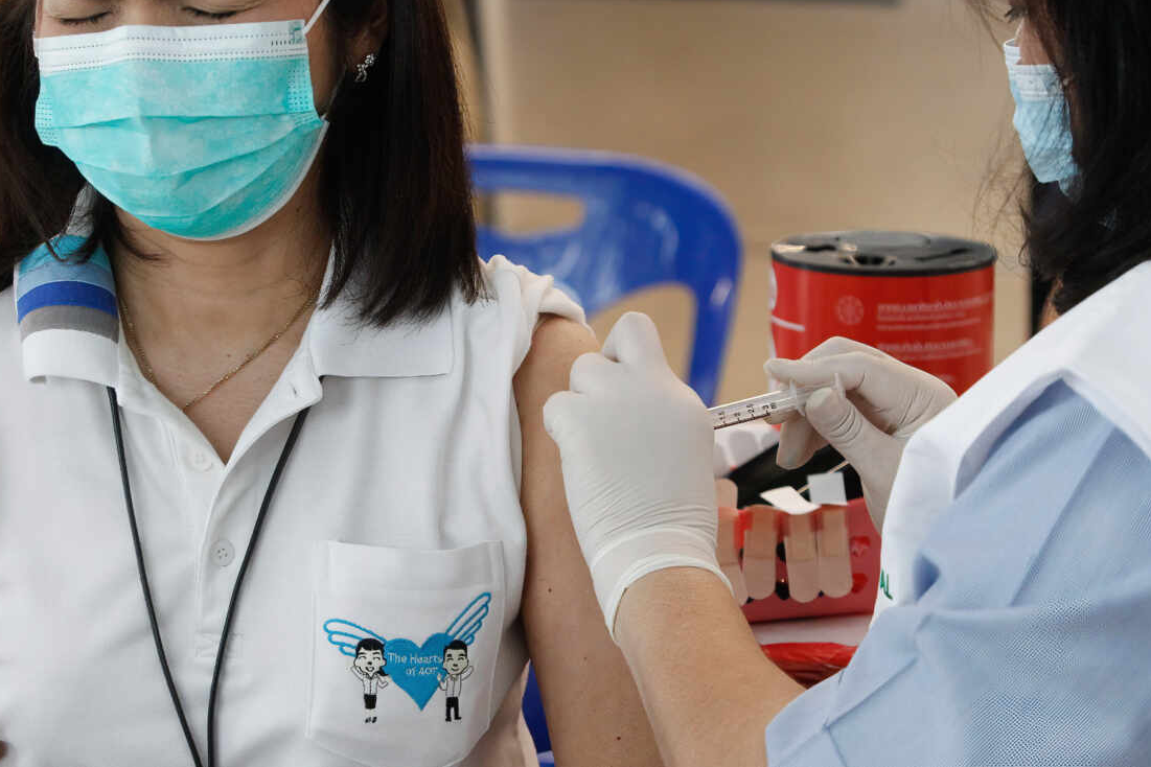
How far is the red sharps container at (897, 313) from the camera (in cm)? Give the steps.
Edges: (770, 312), (994, 312)
Actual size: about 11.7 cm
Apparent size = 994 - 770 = 224 px
Focal length: about 4050 px
Distance from the camera = focal length * actual size / apparent size = 4050 * 11.7 / 224 = 211.5 cm
